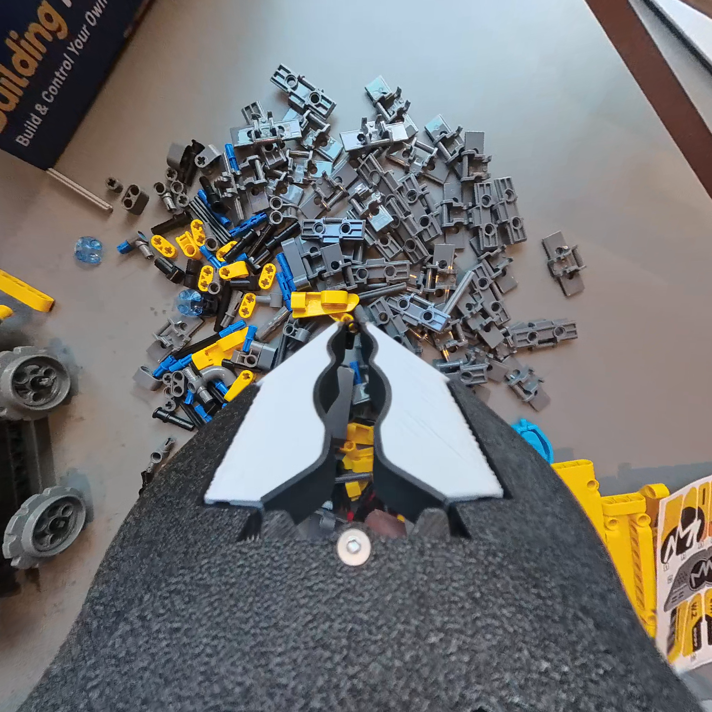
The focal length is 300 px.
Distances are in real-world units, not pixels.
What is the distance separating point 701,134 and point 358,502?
11.82 inches

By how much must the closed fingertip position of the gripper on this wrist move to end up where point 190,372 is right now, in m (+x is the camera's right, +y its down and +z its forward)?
(-0.096, 0.023, 0.022)

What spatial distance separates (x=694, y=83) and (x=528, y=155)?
10.3 cm

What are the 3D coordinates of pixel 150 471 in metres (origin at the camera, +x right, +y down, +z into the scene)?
(-0.126, 0.071, 0.183)

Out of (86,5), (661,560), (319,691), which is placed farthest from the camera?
(661,560)

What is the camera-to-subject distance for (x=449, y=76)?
0.174 metres

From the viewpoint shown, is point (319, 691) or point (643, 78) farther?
point (643, 78)

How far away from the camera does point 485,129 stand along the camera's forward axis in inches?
6.94

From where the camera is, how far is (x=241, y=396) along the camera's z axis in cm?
9.0

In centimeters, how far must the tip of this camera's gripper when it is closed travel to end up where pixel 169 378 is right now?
12.2

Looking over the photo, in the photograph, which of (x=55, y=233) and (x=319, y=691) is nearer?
(x=319, y=691)

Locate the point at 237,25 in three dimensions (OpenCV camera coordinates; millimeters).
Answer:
(-68, -190, 172)

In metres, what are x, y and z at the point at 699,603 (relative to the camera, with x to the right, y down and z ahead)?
(0.215, 0.155, 0.187)

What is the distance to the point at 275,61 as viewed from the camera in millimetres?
173

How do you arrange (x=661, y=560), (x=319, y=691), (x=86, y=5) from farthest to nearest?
1. (x=661, y=560)
2. (x=86, y=5)
3. (x=319, y=691)

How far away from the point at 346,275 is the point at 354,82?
0.114 metres

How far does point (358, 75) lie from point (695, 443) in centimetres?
30.5

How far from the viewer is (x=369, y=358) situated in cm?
12.4

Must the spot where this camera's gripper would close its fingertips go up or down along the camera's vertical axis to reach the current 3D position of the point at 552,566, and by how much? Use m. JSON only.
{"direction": "down", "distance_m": 0.051}

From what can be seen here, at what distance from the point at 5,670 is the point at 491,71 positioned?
48.2 cm

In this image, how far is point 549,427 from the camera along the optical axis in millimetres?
188

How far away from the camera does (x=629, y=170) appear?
0.583 feet

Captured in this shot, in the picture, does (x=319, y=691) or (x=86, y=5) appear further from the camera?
(x=86, y=5)

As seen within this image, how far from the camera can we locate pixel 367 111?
175mm

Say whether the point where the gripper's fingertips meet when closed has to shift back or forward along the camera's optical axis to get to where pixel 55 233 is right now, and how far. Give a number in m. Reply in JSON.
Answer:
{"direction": "forward", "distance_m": 0.026}

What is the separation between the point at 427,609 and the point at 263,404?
0.202ft

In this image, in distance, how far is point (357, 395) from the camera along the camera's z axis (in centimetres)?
17.3
